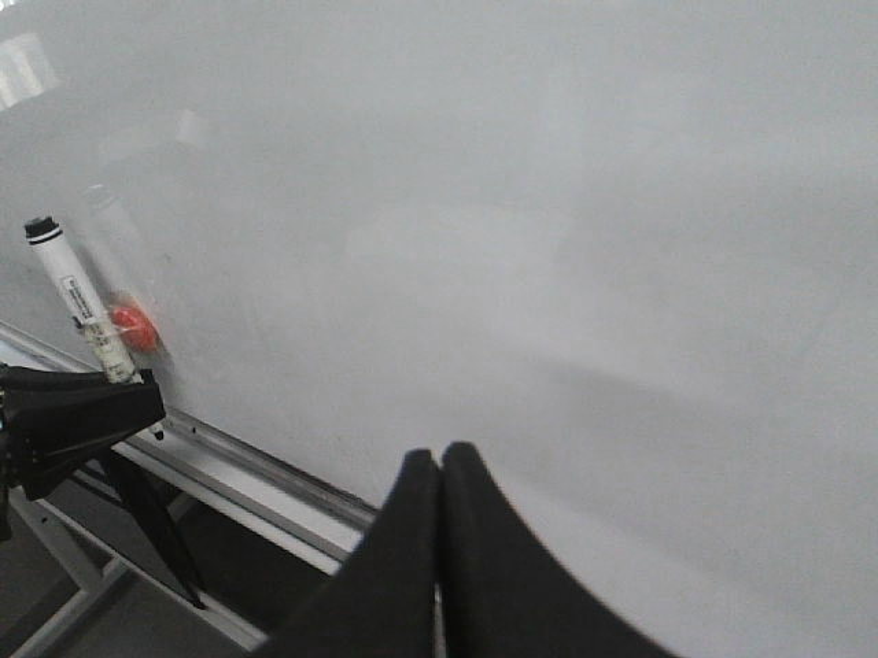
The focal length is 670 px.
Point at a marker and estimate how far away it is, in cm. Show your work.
Position in the image: (44, 233)
Edges: (36, 220), (128, 382)
Span in the image = sqrt((128 - 36)^2 + (382 - 220)^2) = 186 px
Physical span: about 9.4 cm
Depth = focal length * physical span / span in the image = 670 * 9.4 / 186 = 33.9 cm
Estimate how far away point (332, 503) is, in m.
0.36
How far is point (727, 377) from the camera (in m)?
0.18
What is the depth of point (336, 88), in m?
0.19
